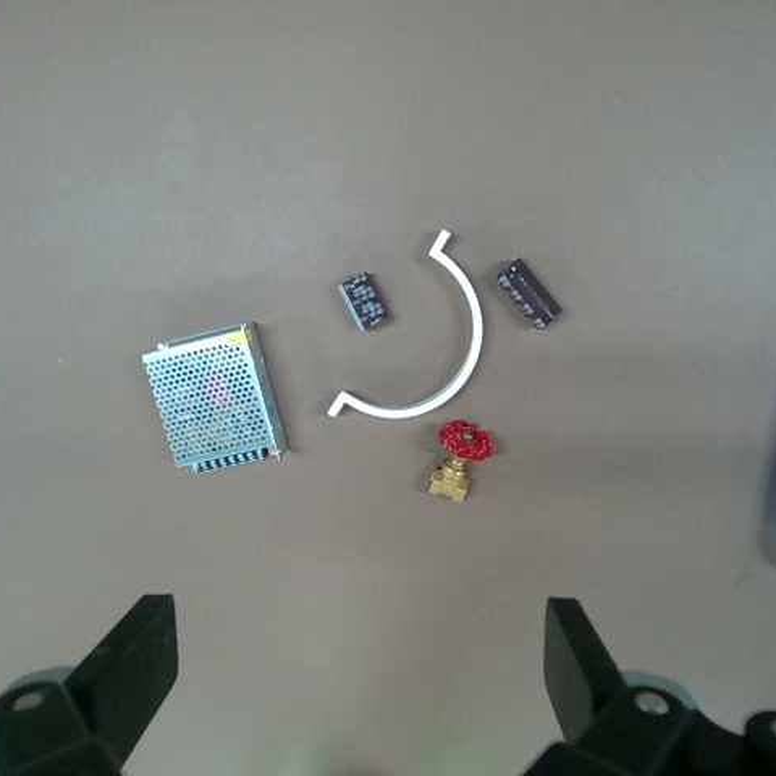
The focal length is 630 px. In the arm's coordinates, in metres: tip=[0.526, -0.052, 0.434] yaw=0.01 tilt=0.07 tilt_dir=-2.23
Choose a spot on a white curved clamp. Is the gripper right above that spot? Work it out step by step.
White curved clamp: at (421, 408)
Where the gripper would land: (409, 393)
Offset right in the image ~ 0.011 m
Offset up in the image ~ -0.009 m
Image right, in the arm's axes = (cos(yaw), sin(yaw)) = (cos(0.01), sin(0.01)) = (1.000, 0.010)
Image up, in the arm's axes = (-sin(yaw), cos(yaw)) = (-0.010, 1.000)
Move = offset right * image right + offset up * image up = 0.011 * (1.000, 0.010) + (-0.009) * (-0.010, 1.000) = (0.011, -0.009) m
New position = tip + move = (0.526, -0.052) + (0.011, -0.009) = (0.537, -0.061) m
Length of the move = sqrt(0.011**2 + (-0.009)**2) = 0.014 m
Lined up (within 0.02 m)? 0.014 < 0.02, so yes
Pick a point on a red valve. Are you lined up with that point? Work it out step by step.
Red valve: at (461, 437)
Where the gripper would land: (409, 393)
Offset right in the image ~ 0.048 m
Offset up in the image ~ -0.035 m
Image right, in the arm's axes = (cos(yaw), sin(yaw)) = (cos(0.01), sin(0.01)) = (1.000, 0.010)
Image up, in the arm's axes = (-sin(yaw), cos(yaw)) = (-0.010, 1.000)
Move = offset right * image right + offset up * image up = 0.048 * (1.000, 0.010) + (-0.035) * (-0.010, 1.000) = (0.048, -0.035) m
New position = tip + move = (0.526, -0.052) + (0.048, -0.035) = (0.574, -0.087) m
Length of the move = sqrt(0.048**2 + (-0.035)**2) = 0.059 m
Lined up (within 0.02 m)? 0.059 >= 0.02, so no
